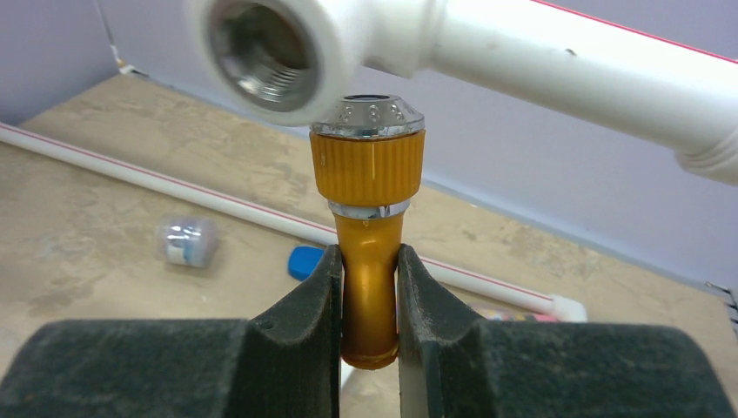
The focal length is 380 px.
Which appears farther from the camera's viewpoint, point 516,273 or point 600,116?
point 516,273

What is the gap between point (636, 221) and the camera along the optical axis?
57.3 cm

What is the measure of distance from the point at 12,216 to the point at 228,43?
56.4 centimetres

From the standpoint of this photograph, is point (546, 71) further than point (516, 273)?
No

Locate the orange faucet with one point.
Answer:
(369, 165)

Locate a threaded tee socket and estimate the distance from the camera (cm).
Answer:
(265,52), 8.7 cm

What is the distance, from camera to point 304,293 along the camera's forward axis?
0.312 feet

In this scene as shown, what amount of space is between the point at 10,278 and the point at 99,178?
0.541ft

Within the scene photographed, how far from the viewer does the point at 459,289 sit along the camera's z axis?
0.509 metres

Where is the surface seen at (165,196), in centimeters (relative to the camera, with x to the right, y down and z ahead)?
(-29.4, -2.7, 52.5)

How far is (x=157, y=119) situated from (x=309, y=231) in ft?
1.150

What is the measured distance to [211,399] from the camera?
0.032 m

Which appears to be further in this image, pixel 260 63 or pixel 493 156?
pixel 493 156

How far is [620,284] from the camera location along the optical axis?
554 mm

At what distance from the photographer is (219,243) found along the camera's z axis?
19.17 inches

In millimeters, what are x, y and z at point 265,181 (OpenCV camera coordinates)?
(-168, -51, 572)

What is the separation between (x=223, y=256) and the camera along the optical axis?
475 millimetres

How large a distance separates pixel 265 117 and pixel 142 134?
2.031 feet

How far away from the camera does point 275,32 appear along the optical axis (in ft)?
0.272
